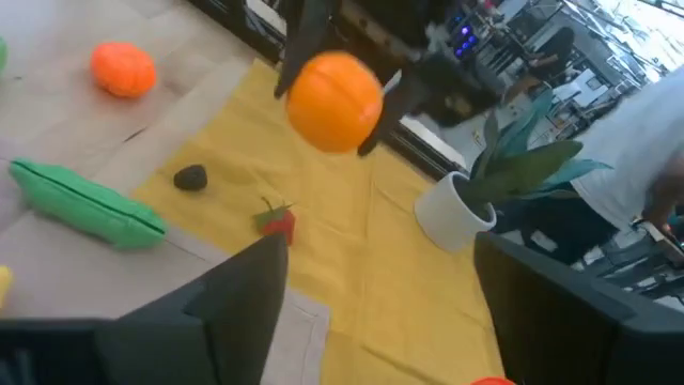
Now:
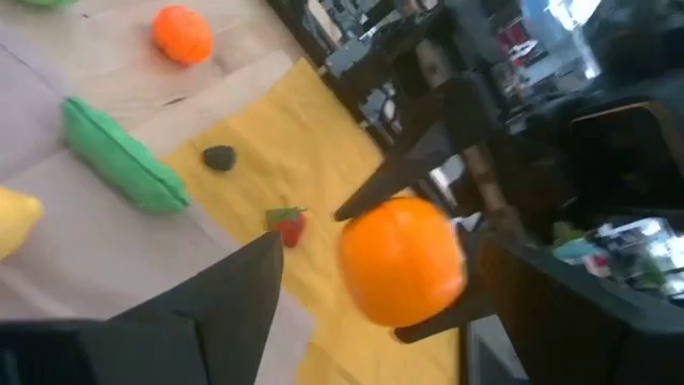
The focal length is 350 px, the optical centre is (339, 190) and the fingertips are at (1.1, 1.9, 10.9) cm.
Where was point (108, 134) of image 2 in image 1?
[64, 185]
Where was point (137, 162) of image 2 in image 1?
[101, 204]
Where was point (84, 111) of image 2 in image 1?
[33, 169]
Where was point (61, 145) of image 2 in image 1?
[24, 208]
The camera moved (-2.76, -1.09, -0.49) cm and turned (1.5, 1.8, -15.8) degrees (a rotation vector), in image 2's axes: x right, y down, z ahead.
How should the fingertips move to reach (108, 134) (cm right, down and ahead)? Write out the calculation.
Same point in image 1: (64, 185)
Lens distortion: small
Without the rotation = (64, 185) rotated by (-1.5, -1.8, 15.8) degrees = (58, 116)
Shift in x = 58 − 108 = -50 px
Pixels from centre = 58 − 339 = -281 px
Depth = (focal length × move right − pixels from centre × move ahead) ÷ shift = (350 × (-2.76) − (-281) × (-0.49)) ÷ (-50) = (-966 − 137.69) ÷ (-50) = -1103.69 ÷ (-50) = 22.1 cm
Right of the camera ≈ -14.8 cm
Down from the camera ≈ -3.6 cm
From the fingertips = (right, down, depth) − fingertips = (-14.8, -3.6, 22.1) − (1.1, 1.9, 10.9) = (-15.9, -5.5, 11.2) cm
Would the fingertips close on that exact spot? no
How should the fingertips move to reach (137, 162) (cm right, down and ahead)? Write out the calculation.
Same point in image 1: (101, 204)
Lens distortion: small
Without the rotation = (101, 204) rotated by (-1.5, -1.8, 15.8) degrees = (89, 145)
Shift in x = 89 − 137 = -48 px
Pixels from centre = 89 − 339 = -250 px
Depth = (focal length × move right − pixels from centre × move ahead) ÷ shift = (350 × (-2.76) − (-250) × (-0.49)) ÷ (-48) = (-966 − 122.5) ÷ (-48) = -1088.5 ÷ (-48) = 22.7 cm
Right of the camera = (x − centre x) × depth ÷ focal length = (137 − 339) × 22.7 ÷ 350 = -13.1 cm
Down from the camera = (y − centre y) × depth ÷ focal length = (162 − 190) × 22.7 ÷ 350 = -1.8 cm
From the fingertips = (right, down, depth) − fingertips = (-13.1, -1.8, 22.7) − (1.1, 1.9, 10.9) = (-14.2, -3.7, 11.8) cm
Would the fingertips close on that exact spot? no
